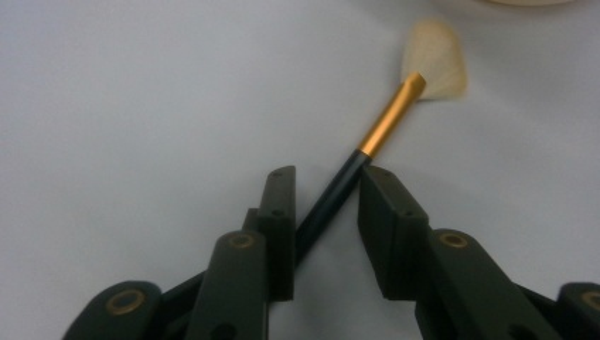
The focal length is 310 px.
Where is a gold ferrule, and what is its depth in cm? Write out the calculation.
Location: (411, 88)
Edges: (364, 152), (421, 76)
Apparent size = sqrt((421 - 364)**2 + (152 - 76)**2) = 95 px
Actual size ~ 3.8 cm
Depth = focal length * actual size / apparent size = 310 * 3.8 / 95 = 12.4 cm
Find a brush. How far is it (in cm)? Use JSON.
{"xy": [433, 74], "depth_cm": 12.0}
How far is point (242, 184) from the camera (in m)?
0.12
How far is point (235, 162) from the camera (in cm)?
11.9
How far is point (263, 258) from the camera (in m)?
0.06
